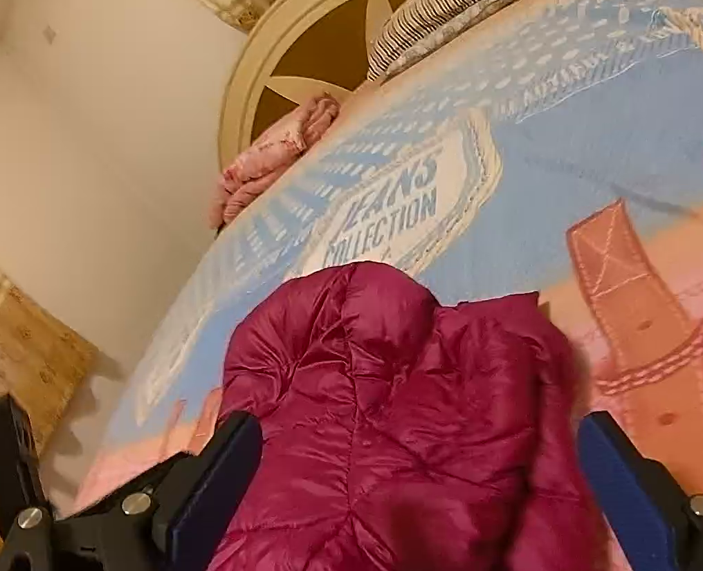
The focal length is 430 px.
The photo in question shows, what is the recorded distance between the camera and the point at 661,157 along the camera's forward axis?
23.9 centimetres

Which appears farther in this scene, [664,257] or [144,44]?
[144,44]

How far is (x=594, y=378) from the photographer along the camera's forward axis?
18.1 centimetres

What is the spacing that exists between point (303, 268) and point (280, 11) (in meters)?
1.364

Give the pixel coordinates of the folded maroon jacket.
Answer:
(406, 464)

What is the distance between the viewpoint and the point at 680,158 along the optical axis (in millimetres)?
224

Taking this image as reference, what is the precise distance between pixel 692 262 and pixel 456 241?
207 mm

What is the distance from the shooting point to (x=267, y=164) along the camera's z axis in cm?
133.8

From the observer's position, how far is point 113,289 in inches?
76.87

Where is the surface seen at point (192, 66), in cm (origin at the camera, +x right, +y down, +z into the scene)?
(-76.1, -99.2, 170.0)

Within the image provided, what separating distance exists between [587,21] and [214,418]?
2.584 feet

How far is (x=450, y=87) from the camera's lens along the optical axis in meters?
0.731

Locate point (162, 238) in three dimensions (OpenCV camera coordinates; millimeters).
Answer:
(-1084, -269, 2274)

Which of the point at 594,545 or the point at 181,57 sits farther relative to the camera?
the point at 181,57

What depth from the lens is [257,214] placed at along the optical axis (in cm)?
119.0

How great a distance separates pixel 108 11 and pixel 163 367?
6.136 ft

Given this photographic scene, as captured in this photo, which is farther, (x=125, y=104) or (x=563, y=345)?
(x=125, y=104)

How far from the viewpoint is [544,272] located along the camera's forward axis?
25.7 cm
